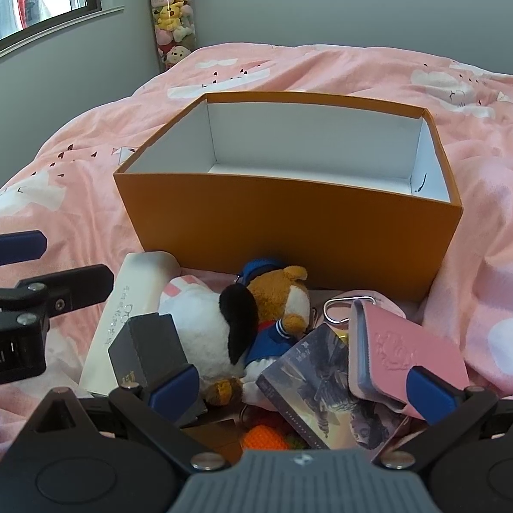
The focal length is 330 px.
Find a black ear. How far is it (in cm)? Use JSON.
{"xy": [236, 302], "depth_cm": 22.4}
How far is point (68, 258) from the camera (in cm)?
28.9
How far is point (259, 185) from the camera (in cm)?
23.0
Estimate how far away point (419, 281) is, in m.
0.278
